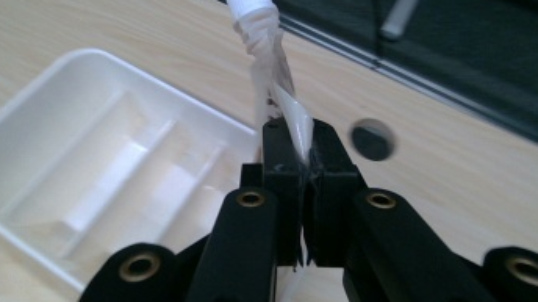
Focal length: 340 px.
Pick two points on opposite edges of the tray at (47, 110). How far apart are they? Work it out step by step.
True span ≈ 15.0 cm
Edge pixels: (32, 257), (161, 81)
Span in pixels = √((161 - 32)² + (257 - 81)²) = 218 px
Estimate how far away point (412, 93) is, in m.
0.381
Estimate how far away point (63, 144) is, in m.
0.286
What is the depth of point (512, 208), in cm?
31.8
